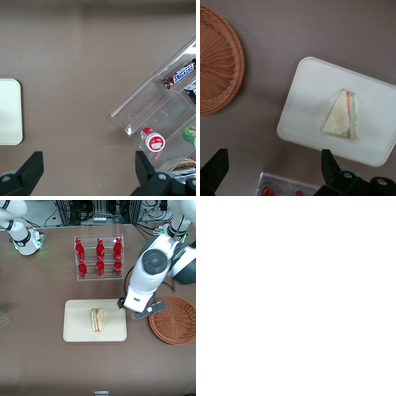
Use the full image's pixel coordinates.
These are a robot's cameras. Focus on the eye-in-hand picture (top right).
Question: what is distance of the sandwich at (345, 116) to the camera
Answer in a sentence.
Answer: From the lens, the sandwich at (345, 116) is about 49.6 centimetres away.

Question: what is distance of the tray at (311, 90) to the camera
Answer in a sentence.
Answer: From the lens, the tray at (311, 90) is about 47.7 centimetres away.

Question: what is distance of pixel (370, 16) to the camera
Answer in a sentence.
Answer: From the lens, pixel (370, 16) is about 45.0 centimetres away.

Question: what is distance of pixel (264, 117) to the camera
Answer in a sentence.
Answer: From the lens, pixel (264, 117) is about 48.7 centimetres away.

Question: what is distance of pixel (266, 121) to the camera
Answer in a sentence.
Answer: From the lens, pixel (266, 121) is about 49.1 centimetres away.

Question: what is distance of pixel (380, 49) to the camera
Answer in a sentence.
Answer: From the lens, pixel (380, 49) is about 46.9 centimetres away.

